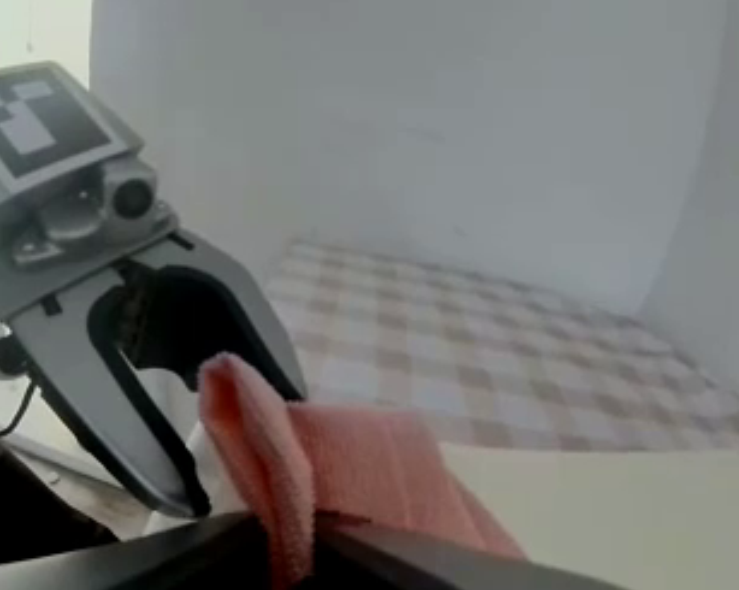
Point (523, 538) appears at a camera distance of 12.9 cm.
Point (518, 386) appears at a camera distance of 34.4 cm.
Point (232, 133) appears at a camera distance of 57.1 cm.
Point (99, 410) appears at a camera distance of 8.4 cm.
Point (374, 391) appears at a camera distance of 28.8 cm.
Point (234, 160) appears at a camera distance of 58.8 cm.
